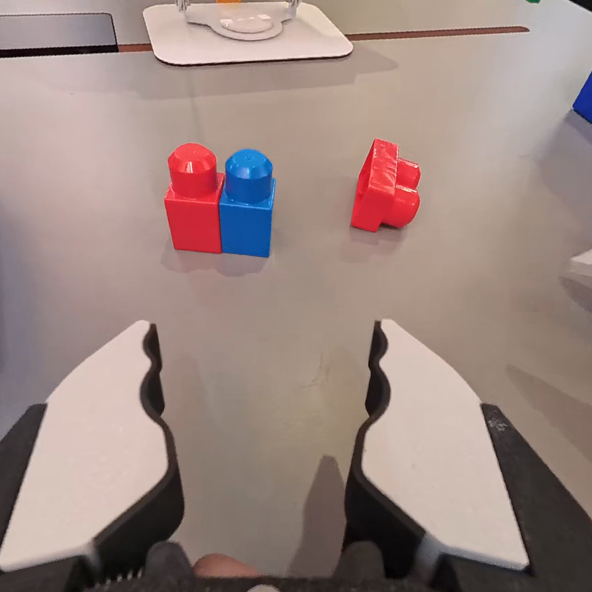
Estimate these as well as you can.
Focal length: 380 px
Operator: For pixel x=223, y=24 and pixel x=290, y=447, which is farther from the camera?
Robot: pixel x=223, y=24
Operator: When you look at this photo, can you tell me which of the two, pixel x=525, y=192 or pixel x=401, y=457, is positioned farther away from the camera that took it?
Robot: pixel x=525, y=192
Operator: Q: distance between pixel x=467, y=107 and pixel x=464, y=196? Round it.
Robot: ~15 centimeters
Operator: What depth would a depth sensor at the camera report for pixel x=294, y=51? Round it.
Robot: ~47 centimeters
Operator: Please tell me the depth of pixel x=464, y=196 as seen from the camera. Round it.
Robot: ~33 centimeters
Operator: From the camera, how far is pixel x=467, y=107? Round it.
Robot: ~43 centimeters
